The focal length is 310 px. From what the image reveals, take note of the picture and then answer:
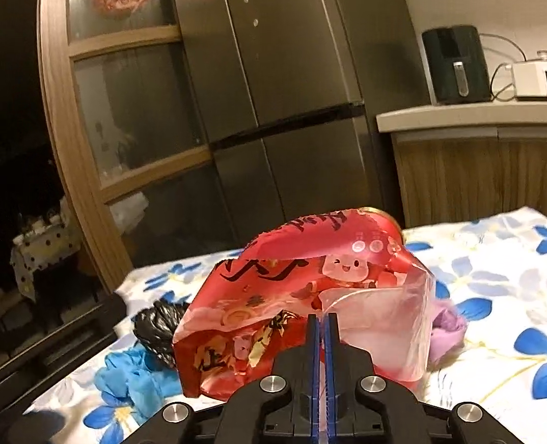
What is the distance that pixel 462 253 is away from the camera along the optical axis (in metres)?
0.324

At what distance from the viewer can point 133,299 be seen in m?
0.444

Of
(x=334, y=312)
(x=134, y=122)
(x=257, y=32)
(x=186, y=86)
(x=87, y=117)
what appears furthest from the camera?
(x=186, y=86)

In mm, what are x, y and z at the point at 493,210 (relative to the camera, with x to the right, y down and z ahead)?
(588, -44, 687)

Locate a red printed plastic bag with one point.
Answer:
(295, 295)

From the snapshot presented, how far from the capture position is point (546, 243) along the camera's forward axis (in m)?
0.277

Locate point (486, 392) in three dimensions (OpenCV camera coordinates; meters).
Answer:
(0.129, 0.106, 0.137)

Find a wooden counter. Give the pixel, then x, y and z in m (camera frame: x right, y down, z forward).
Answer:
[527, 121], at (0.593, -0.262, 0.532)

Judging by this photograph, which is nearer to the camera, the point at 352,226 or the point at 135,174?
the point at 352,226

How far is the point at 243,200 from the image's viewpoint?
4.069 feet

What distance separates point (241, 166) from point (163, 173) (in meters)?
0.326

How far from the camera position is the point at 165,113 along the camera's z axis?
1.250m

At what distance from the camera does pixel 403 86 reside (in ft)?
3.167

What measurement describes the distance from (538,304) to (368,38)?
0.891 m

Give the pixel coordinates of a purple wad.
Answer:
(446, 331)

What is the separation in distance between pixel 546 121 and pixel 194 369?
2.709 feet

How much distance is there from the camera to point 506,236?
33.3 cm

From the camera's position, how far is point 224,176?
4.173 ft

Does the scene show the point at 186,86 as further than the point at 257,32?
Yes

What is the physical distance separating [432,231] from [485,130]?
1.472 feet
